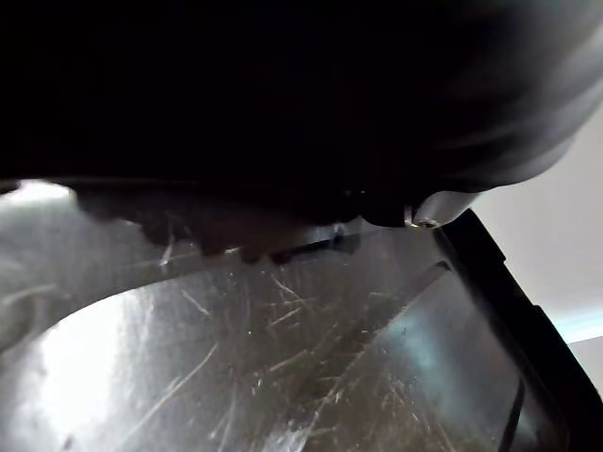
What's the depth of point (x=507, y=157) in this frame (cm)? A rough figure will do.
6
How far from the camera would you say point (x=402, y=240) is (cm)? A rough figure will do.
14
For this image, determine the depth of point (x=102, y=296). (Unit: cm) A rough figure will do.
6
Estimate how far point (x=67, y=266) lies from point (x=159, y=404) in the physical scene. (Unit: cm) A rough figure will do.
4
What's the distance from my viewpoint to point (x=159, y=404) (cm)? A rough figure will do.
6
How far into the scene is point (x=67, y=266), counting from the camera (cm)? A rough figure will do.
6
